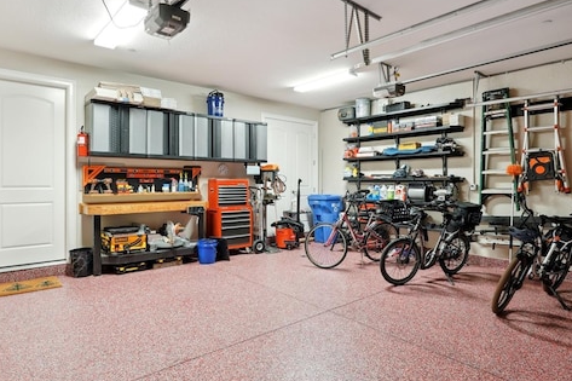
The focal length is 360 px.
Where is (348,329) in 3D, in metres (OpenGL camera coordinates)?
(0.50, -1.10, -2.90)

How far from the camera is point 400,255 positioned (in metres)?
4.23

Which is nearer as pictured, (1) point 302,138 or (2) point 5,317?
(2) point 5,317

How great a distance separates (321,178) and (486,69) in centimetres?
373

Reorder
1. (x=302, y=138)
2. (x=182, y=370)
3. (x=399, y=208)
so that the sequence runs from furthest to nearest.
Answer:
1. (x=302, y=138)
2. (x=399, y=208)
3. (x=182, y=370)

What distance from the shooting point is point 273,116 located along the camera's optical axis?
6907 millimetres

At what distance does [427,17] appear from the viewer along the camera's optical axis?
3.44 metres

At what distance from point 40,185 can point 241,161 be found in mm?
2846

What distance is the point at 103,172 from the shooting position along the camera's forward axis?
4.95 m

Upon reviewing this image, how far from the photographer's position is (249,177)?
6.58 meters

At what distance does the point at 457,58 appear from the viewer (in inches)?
177

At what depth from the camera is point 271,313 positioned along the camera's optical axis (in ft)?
10.6

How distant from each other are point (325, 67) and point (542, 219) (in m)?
3.12

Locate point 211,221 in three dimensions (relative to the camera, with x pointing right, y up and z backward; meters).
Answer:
(-1.21, -0.50, -5.84)

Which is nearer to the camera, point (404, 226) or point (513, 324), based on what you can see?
point (513, 324)

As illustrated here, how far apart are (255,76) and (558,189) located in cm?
431

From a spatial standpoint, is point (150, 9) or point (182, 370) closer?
point (182, 370)

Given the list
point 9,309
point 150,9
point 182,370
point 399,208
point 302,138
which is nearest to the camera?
point 182,370

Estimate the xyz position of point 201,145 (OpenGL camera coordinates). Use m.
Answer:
(-1.31, 0.70, -5.56)

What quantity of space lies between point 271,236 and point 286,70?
313 cm

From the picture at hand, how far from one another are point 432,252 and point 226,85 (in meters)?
3.96

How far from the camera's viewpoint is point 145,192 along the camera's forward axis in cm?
516

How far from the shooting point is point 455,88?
5.60 m
